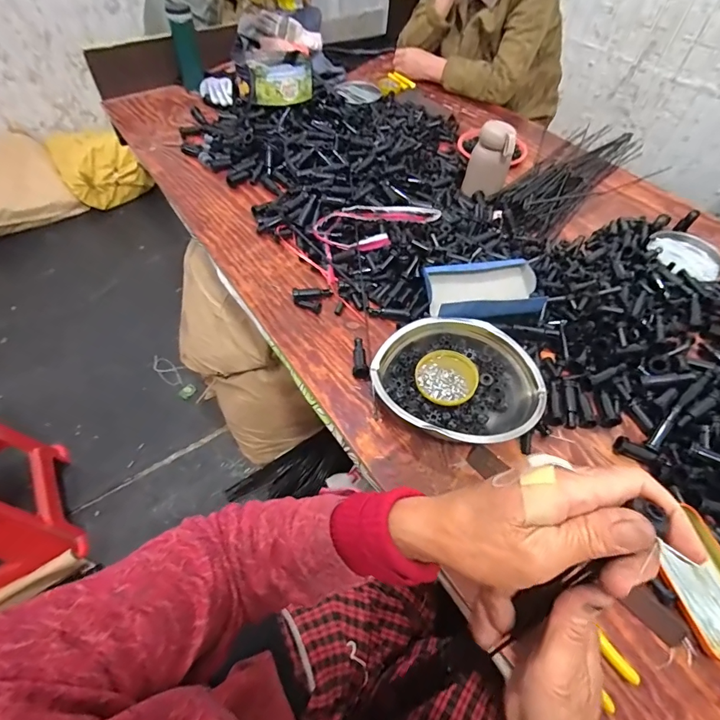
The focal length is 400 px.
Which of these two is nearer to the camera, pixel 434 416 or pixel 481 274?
pixel 434 416

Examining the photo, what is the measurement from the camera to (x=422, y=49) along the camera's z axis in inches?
49.96

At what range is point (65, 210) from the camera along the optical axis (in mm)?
2224

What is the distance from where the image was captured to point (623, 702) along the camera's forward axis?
1.277ft

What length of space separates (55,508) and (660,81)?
2619 millimetres

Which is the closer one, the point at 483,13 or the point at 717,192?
the point at 483,13

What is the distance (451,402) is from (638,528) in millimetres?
350

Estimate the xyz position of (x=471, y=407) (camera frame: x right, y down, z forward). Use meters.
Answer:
(0.153, 0.065, 0.554)

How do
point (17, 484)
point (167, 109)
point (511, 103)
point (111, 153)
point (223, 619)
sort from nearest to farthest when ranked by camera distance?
point (223, 619) < point (167, 109) < point (511, 103) < point (17, 484) < point (111, 153)

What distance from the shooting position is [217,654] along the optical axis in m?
0.305

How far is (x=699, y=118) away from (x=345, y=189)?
161.6 cm

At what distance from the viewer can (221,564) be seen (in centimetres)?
30.6

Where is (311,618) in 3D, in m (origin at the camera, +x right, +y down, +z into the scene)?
(-0.067, 0.359, 0.562)

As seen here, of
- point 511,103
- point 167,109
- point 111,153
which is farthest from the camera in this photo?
point 111,153

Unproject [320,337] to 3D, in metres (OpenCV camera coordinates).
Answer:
(-0.062, -0.035, 0.641)

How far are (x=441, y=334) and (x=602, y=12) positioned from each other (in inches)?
77.20

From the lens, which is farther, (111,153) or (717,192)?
(111,153)

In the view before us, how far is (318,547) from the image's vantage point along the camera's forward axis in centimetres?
28.3

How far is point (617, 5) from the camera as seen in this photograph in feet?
5.308

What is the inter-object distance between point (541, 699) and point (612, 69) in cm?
229.1

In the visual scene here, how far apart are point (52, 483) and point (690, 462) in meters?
1.562

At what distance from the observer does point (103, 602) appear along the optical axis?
22.4 cm

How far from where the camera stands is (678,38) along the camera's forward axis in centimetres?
149.5
